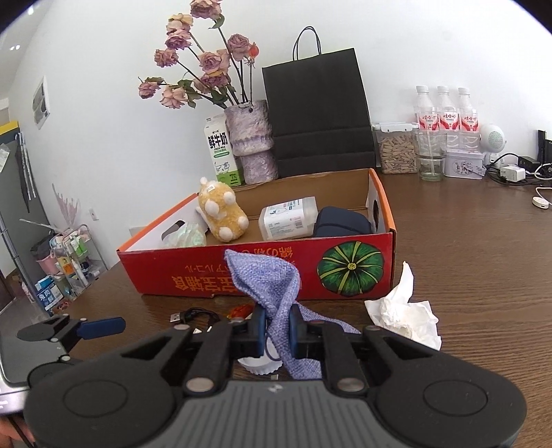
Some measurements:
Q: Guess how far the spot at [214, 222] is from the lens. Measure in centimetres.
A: 38.3 cm
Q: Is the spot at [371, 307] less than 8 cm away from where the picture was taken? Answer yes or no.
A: No
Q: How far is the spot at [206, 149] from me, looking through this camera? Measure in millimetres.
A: 854 mm
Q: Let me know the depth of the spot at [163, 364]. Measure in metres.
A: 0.062 m
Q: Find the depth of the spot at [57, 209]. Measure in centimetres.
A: 158.5 cm
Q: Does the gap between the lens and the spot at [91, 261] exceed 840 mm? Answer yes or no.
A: Yes
